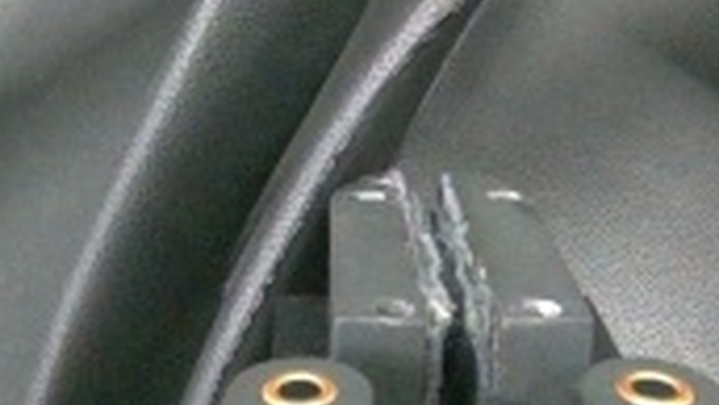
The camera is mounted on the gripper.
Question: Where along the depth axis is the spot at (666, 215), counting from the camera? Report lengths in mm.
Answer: Approx. 139 mm

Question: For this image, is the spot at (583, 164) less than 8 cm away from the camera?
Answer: No

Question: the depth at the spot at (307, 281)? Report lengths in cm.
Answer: Approx. 10.2 cm

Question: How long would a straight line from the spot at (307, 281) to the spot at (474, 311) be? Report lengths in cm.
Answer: Approx. 2.5 cm

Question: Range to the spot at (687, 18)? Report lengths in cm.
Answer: Approx. 15.1 cm

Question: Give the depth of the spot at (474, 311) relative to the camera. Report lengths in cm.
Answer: Approx. 8.3 cm

